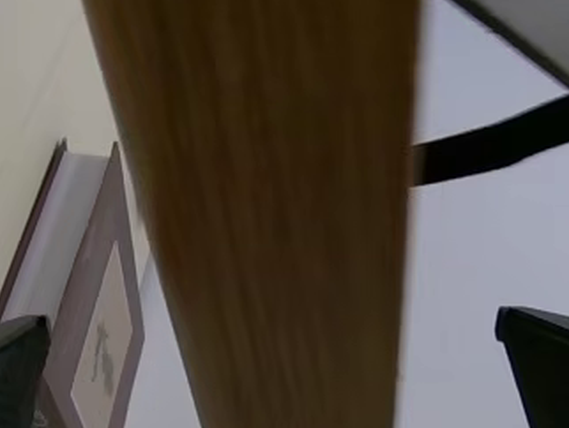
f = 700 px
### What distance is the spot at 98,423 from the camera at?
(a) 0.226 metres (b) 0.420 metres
b

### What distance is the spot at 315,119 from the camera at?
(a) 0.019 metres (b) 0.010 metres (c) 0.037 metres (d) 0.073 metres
d

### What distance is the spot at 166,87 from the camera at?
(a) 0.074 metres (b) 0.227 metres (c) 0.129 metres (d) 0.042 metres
a

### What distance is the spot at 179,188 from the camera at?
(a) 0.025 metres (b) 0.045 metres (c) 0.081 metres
c

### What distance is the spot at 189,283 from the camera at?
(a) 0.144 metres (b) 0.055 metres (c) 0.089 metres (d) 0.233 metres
c

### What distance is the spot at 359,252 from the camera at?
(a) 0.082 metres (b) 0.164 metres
a

